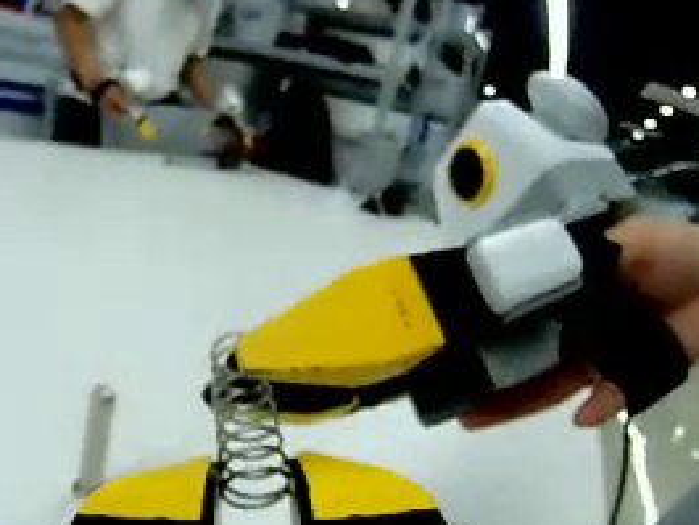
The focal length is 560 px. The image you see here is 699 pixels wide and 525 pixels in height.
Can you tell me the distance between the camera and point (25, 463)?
0.737 feet

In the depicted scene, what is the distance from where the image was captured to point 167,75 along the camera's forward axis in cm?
150.3

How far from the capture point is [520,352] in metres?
0.156

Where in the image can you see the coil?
[251,439]

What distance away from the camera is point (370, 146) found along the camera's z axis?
2.384 m

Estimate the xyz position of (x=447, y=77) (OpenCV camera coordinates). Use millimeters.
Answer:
(673, -1187, 3513)

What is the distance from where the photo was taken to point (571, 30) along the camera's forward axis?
4.797 m

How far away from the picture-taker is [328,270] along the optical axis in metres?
0.789

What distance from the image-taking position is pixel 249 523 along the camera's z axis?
9.79 inches

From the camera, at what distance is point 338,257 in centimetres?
88.1

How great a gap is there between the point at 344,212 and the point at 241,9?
1773mm

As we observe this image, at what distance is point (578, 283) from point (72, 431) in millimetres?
253

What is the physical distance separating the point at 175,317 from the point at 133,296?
0.159 feet

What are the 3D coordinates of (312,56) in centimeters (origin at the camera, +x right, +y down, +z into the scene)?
(-14.5, -90.0, 234.0)

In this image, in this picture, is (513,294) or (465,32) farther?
(465,32)

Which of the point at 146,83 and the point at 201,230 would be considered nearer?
the point at 201,230

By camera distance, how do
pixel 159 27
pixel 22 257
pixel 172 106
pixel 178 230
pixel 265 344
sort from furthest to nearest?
pixel 172 106
pixel 159 27
pixel 178 230
pixel 22 257
pixel 265 344

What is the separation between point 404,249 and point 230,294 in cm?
61.4
